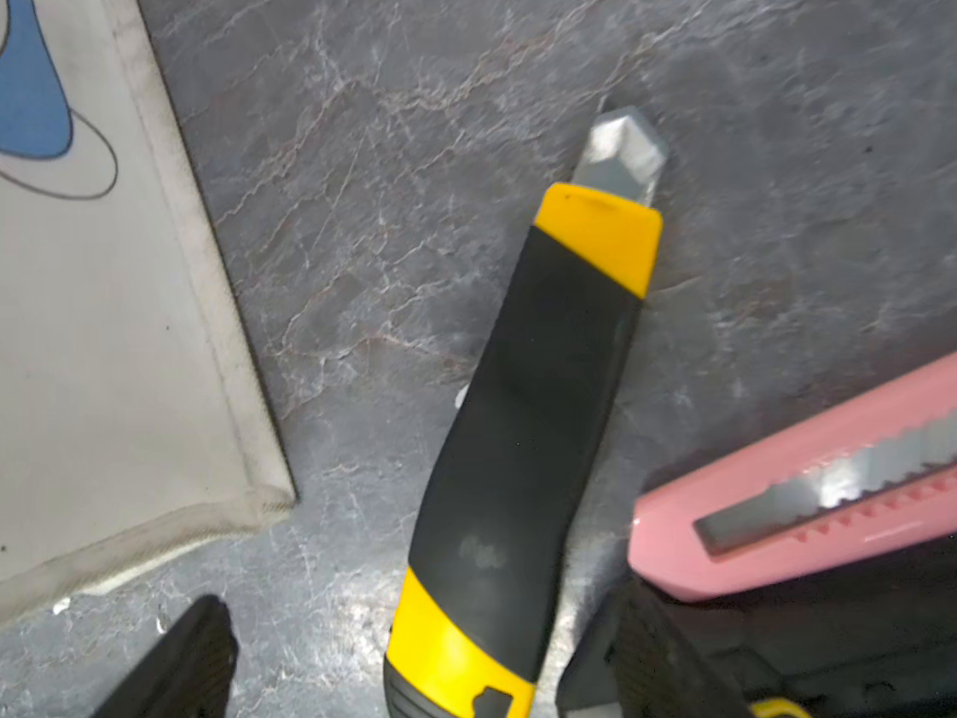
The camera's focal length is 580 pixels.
Question: Turn this picture upside down. Is the pink cutter at <909, 518> then on the right or left of the black-and-yellow cutter at <523, 440>?
Answer: Left.

Question: Turned a quarter turn counterclockwise, would the pink cutter at <909, 518> sit above the black-and-yellow cutter at <523, 440> in the picture?
Answer: Yes.

